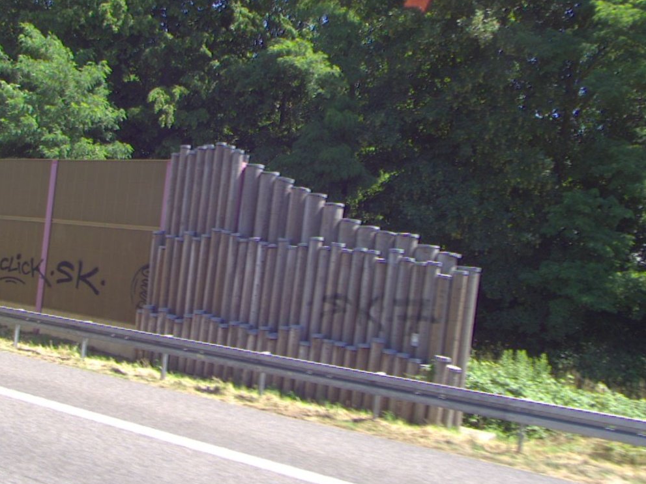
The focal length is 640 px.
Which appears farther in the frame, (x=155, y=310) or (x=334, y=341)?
(x=155, y=310)

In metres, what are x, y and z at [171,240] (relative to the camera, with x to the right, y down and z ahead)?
(-3.49, -0.04, 14.56)

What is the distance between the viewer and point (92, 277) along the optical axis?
16.0m

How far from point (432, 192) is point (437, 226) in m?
1.90

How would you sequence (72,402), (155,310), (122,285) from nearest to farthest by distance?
(72,402)
(155,310)
(122,285)

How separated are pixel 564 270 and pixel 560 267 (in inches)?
6.5

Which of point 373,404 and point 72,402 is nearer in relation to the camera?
point 72,402

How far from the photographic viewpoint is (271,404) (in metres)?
9.58

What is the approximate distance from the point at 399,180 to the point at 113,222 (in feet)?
38.7

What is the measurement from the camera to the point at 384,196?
82.3 feet

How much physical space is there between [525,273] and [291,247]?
1266cm

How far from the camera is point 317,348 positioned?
12600 millimetres

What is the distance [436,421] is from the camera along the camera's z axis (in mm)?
11501

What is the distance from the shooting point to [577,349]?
24728mm

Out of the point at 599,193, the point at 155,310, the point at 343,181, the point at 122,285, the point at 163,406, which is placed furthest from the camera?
the point at 343,181

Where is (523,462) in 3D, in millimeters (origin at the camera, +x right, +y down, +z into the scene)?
(2410, 2593, 8049)

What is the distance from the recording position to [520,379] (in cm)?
1633

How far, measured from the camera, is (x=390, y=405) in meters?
11.9

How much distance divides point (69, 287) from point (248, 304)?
576 centimetres

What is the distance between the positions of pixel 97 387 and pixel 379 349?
5.36 m

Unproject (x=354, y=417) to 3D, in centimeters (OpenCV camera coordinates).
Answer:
(47, 256, 974)

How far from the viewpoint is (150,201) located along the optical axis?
15.5m

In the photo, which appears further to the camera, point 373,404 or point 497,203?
point 497,203
